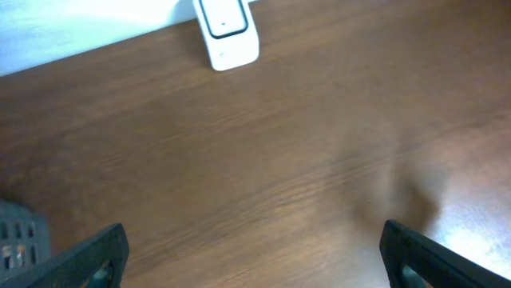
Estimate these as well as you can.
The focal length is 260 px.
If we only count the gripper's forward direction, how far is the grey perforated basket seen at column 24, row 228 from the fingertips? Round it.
Approximately 19 cm.
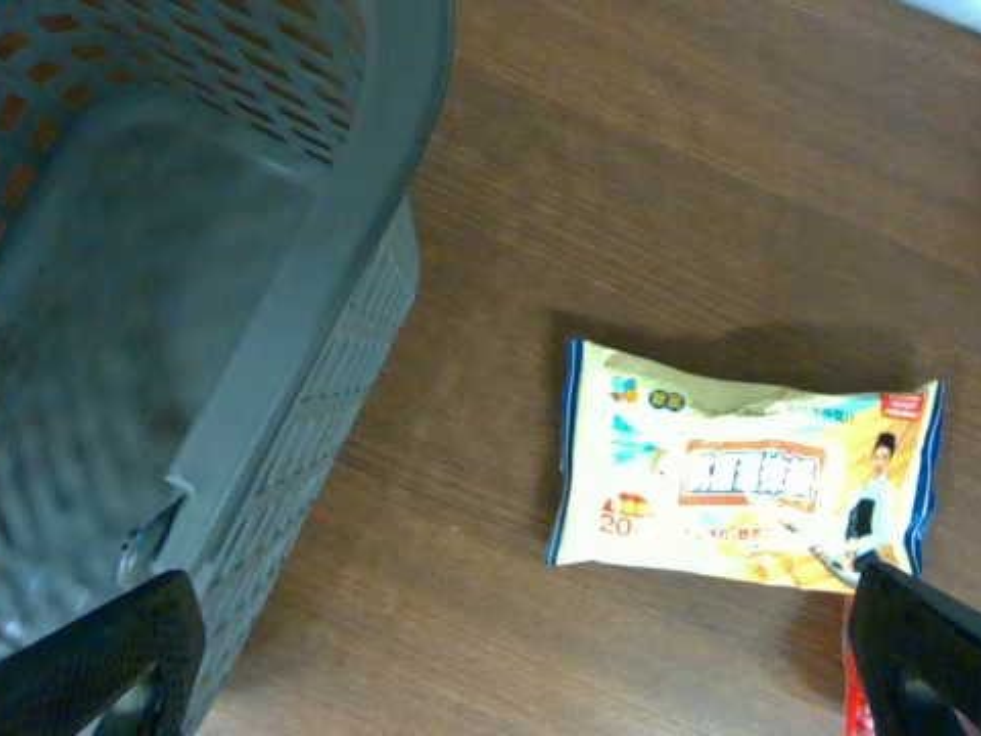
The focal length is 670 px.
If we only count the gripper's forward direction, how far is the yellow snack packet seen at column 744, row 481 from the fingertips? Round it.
Approximately 25 cm.
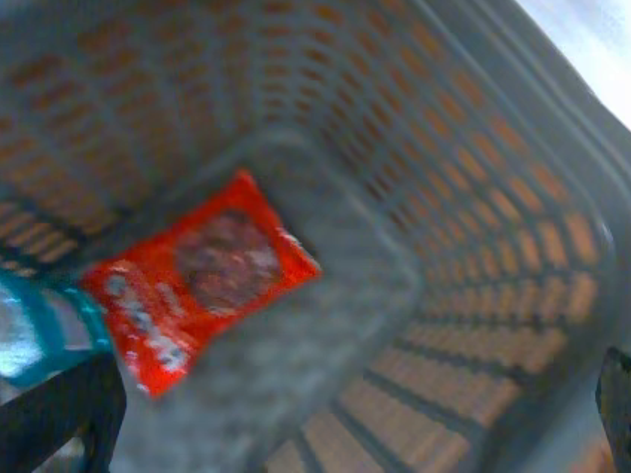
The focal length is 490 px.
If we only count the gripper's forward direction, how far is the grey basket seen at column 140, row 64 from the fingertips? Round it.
Approximately 21 cm.
